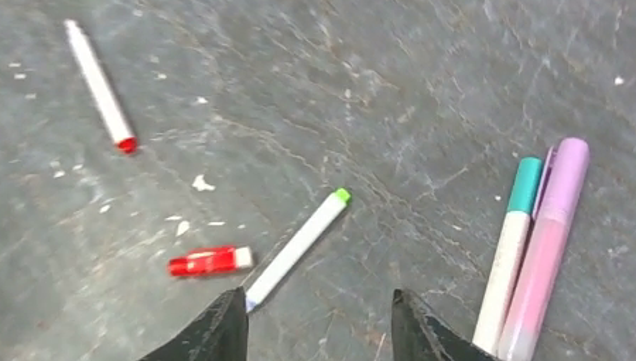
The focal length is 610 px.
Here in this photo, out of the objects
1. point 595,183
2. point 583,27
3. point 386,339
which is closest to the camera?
point 386,339

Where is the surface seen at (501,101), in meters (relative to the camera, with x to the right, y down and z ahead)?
(0.099, -0.042, 0.334)

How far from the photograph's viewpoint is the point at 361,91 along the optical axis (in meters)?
0.34

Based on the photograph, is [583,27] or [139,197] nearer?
[139,197]

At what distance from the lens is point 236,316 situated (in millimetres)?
127

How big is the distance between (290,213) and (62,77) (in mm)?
145

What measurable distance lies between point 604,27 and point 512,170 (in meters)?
0.10

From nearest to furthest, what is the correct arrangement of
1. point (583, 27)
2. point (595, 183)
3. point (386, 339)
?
1. point (386, 339)
2. point (595, 183)
3. point (583, 27)

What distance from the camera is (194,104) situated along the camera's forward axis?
1.096ft

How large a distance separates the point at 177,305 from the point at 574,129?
0.23 meters

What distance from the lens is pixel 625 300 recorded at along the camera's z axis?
1.002 ft

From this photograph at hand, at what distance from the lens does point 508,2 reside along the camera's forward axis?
0.35 m

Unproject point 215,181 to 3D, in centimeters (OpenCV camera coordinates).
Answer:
(-5.4, 0.1, 32.2)

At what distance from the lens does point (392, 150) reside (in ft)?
1.07

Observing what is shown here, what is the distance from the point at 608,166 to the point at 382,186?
0.399 ft

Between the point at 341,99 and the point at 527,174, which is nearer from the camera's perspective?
the point at 527,174

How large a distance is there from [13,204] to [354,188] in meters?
0.18

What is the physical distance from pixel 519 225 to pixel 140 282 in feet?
0.64

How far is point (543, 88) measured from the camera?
1.103 feet

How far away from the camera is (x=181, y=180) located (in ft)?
1.06

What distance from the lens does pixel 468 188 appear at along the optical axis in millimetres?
321

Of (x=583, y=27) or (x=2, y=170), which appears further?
(x=583, y=27)

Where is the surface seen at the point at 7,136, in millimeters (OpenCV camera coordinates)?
(-165, -23, 329)
